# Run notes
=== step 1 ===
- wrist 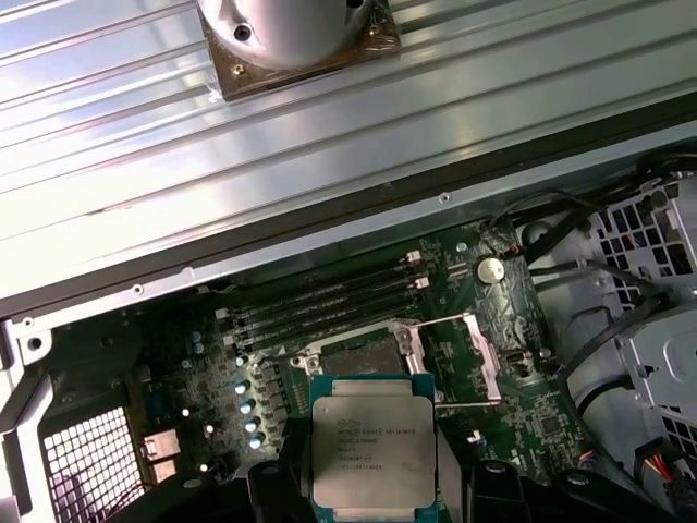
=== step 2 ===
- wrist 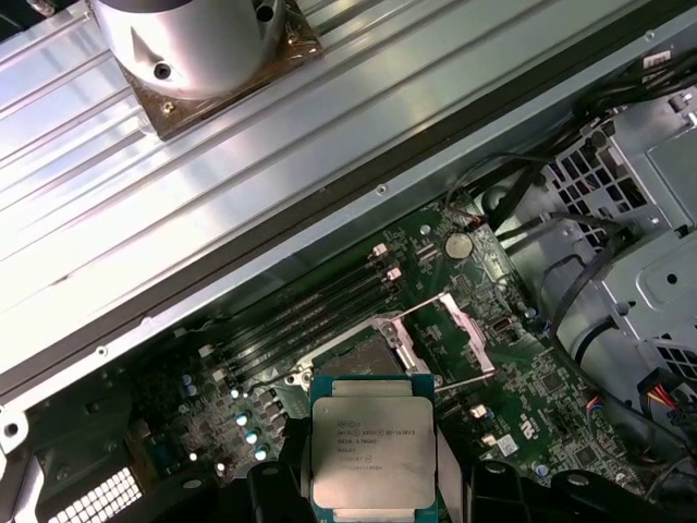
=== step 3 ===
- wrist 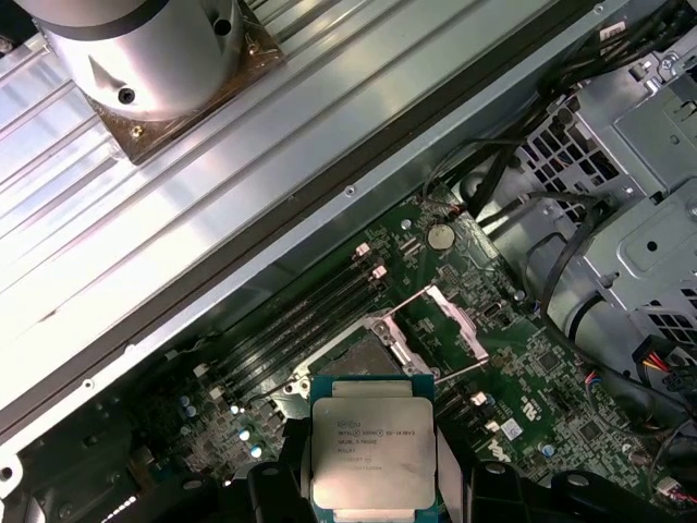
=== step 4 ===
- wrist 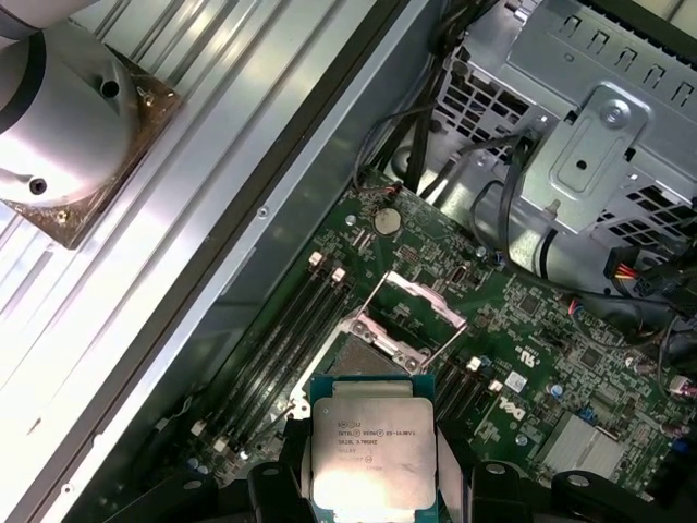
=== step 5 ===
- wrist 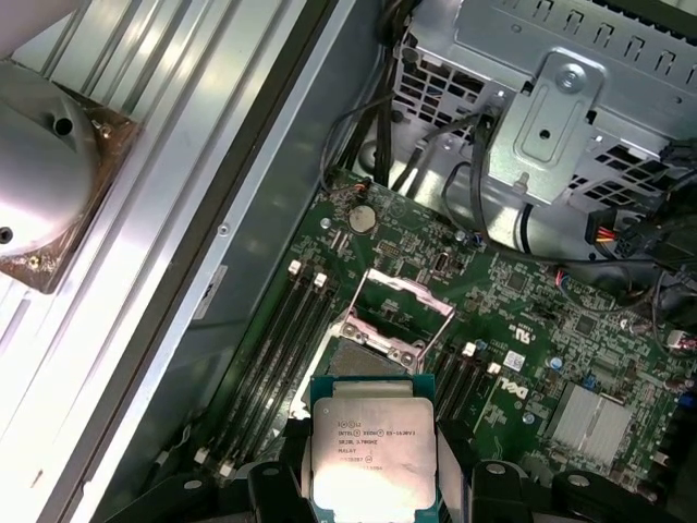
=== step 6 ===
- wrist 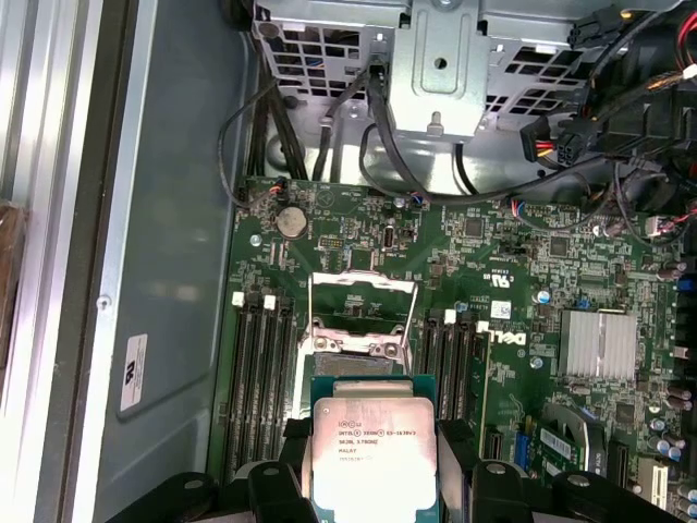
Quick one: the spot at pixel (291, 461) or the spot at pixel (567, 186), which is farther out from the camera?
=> the spot at pixel (567, 186)
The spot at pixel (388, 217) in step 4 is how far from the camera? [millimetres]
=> 326 mm
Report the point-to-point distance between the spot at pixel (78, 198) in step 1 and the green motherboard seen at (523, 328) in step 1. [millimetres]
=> 369 mm
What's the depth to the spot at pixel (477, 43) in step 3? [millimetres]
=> 345 mm
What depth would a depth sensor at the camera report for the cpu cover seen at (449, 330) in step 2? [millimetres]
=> 326 mm
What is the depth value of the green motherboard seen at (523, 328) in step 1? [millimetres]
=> 326 mm
